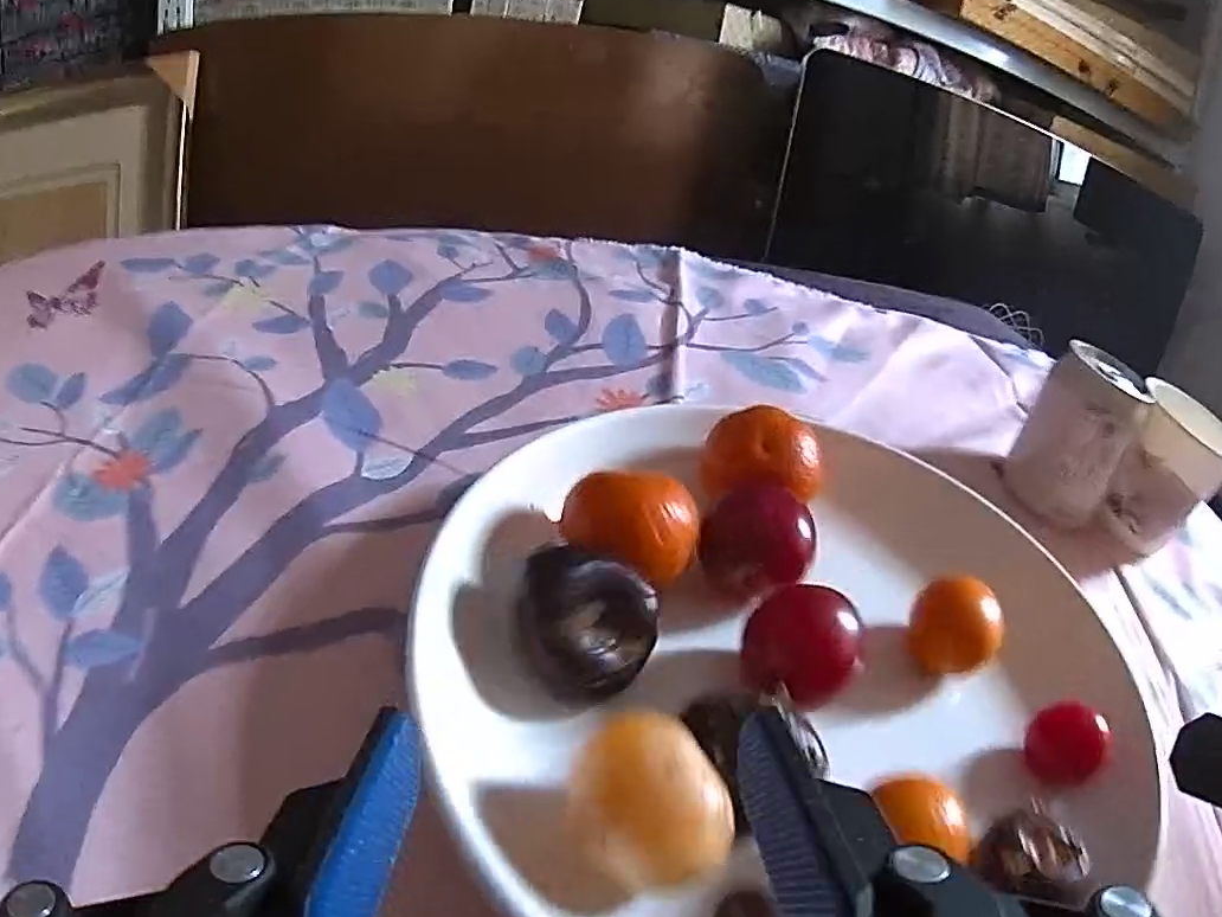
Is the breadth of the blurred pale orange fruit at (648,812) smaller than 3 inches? Yes
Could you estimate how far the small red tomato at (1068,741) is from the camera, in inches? 7.5 inches
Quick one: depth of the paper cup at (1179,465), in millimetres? 290 millimetres
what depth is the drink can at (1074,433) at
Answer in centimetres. 30.9 centimetres
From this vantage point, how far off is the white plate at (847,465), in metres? 0.296 metres
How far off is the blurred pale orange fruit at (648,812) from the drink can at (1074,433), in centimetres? 31.1 centimetres
